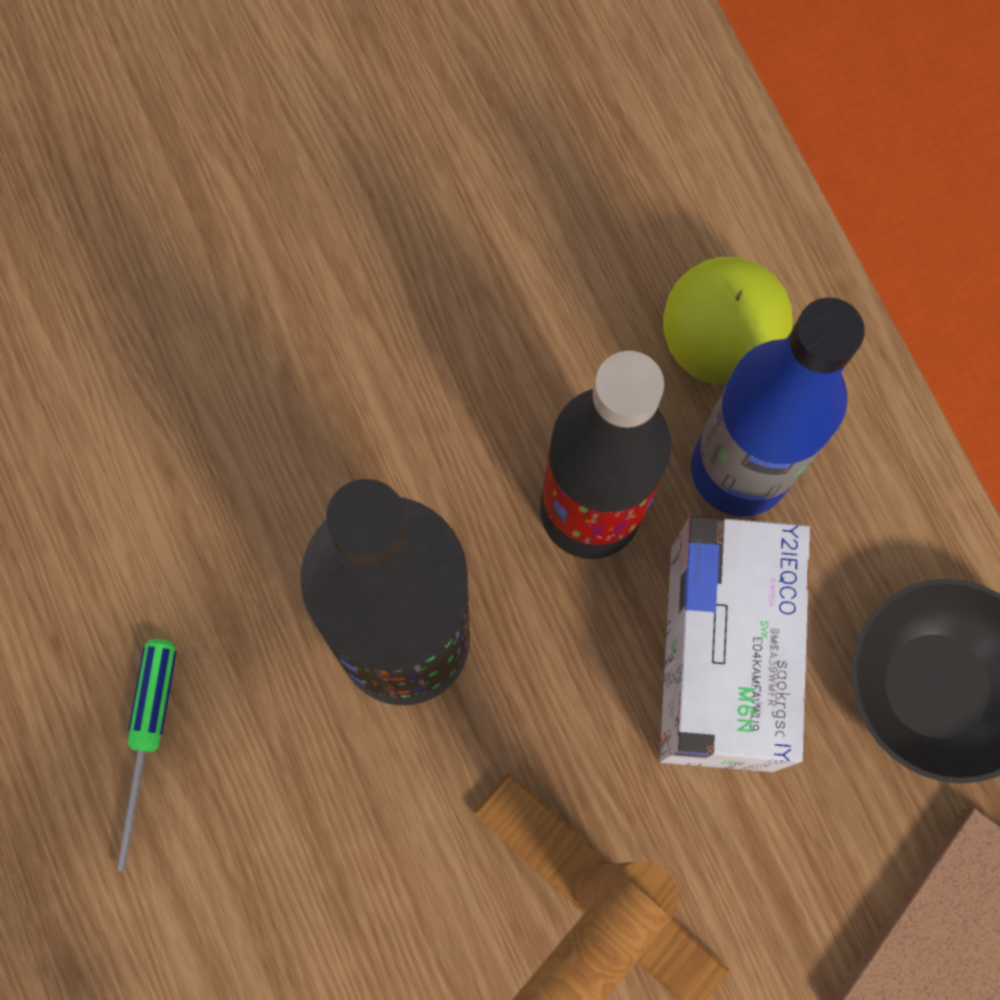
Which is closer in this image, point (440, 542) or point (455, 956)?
point (440, 542)

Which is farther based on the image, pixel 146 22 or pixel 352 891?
pixel 146 22

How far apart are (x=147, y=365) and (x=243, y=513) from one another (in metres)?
0.110

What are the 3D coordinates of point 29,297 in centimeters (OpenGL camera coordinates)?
(-28.6, 12.3, -89.9)

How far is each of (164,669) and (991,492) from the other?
126.3 centimetres

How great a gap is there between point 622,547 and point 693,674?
4.57 inches

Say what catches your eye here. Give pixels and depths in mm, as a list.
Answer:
- box (736, 645): 772 mm

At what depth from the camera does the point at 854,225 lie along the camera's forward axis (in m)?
1.894

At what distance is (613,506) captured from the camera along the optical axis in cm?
74.1

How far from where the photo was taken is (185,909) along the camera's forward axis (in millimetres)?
813

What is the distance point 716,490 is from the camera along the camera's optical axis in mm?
844

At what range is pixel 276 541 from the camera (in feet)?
2.836

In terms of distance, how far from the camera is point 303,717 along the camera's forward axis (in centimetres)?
84.0

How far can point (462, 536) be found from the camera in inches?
34.13

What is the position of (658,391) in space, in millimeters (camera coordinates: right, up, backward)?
(69, 47, -647)

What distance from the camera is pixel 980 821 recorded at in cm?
81.0

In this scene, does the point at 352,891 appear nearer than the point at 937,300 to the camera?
Yes

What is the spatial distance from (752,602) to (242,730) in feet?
0.968
